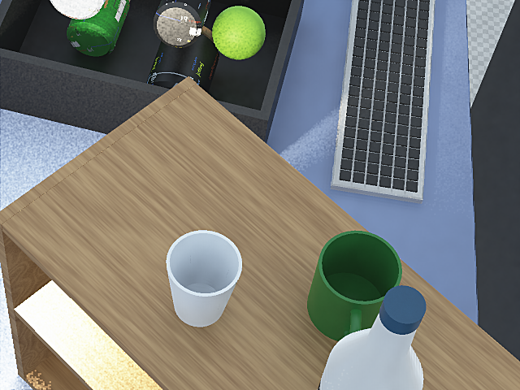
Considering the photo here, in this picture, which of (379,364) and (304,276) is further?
(304,276)

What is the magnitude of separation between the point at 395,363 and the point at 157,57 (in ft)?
3.015

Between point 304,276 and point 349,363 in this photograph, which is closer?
point 349,363

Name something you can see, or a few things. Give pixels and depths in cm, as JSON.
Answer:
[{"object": "mug", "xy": [354, 278], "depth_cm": 118.7}]

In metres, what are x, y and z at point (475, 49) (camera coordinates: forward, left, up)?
(2.916, -0.522, 0.351)

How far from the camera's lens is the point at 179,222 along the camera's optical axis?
47.51 inches

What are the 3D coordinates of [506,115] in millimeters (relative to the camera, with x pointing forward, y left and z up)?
(2139, -437, 141)

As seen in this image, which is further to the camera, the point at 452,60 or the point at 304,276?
the point at 452,60

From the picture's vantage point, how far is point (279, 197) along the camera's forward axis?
4.051ft

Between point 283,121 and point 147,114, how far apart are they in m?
0.505

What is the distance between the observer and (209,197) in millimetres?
1227

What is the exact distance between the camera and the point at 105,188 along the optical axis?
48.01 inches

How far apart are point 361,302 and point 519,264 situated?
0.918 m

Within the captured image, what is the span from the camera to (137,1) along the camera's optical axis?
1.847m

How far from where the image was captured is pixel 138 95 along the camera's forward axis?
1619mm

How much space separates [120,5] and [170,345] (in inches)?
30.19

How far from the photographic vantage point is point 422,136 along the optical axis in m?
1.748

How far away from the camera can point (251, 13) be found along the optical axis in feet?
5.570
